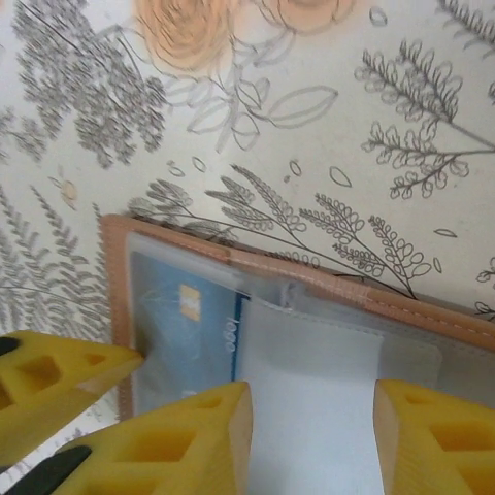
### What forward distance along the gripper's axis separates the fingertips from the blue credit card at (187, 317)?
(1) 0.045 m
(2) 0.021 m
1

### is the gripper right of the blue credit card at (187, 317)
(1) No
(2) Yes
2

